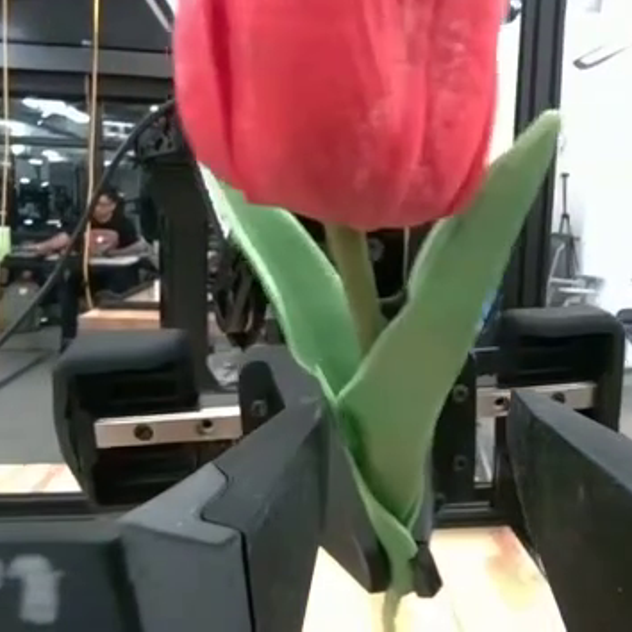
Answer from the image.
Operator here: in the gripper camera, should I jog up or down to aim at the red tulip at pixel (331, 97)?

up

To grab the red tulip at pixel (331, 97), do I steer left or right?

left

